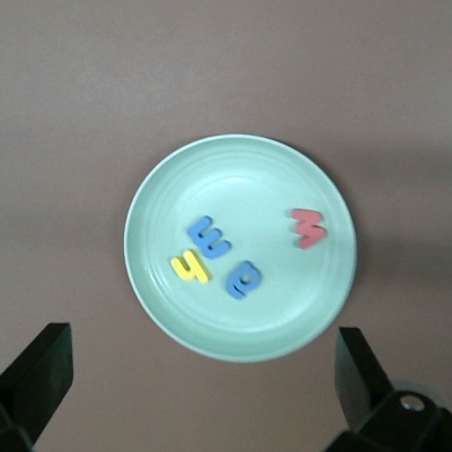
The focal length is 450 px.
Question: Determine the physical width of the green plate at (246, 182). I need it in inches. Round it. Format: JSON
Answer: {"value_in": 8}

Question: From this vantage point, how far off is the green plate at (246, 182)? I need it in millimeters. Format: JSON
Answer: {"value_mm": 392}

